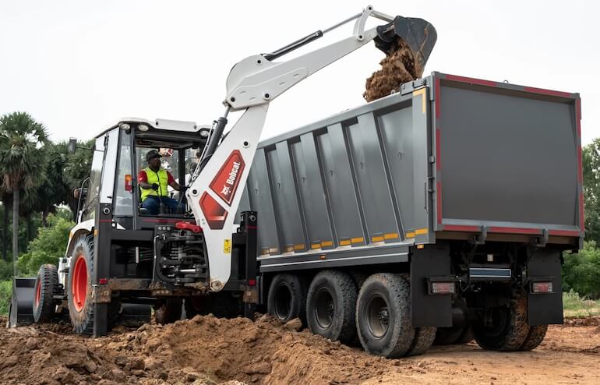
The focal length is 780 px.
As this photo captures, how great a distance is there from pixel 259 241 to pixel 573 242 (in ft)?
17.0

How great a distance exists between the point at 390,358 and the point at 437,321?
2.47 feet

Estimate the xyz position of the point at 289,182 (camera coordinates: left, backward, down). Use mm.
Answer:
(162, -12070, -150)

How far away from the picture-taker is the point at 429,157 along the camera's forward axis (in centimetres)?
884

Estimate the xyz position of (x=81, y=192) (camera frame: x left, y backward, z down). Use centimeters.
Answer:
(330, -1184, -1)

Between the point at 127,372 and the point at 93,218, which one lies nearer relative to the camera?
the point at 127,372

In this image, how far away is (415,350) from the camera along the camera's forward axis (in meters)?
9.21

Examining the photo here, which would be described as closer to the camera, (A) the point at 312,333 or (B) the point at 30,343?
(B) the point at 30,343

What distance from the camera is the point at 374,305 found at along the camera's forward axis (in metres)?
9.76

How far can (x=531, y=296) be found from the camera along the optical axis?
9.70m

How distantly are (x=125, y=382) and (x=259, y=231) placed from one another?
632cm

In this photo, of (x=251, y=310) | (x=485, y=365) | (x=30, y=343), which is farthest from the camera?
(x=251, y=310)

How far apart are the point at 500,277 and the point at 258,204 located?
192 inches

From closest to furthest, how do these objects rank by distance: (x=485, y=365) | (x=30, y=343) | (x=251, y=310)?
1. (x=30, y=343)
2. (x=485, y=365)
3. (x=251, y=310)

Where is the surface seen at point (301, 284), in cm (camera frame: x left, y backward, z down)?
(-2, -1183, 139)

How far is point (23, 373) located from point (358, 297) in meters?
4.53

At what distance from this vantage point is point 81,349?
279 inches

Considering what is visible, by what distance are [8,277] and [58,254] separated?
25.0 ft

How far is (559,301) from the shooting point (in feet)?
32.7

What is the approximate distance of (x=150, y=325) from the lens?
9766 millimetres

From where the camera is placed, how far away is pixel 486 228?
9.02 metres

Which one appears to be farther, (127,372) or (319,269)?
(319,269)

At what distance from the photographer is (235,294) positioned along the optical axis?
1072cm
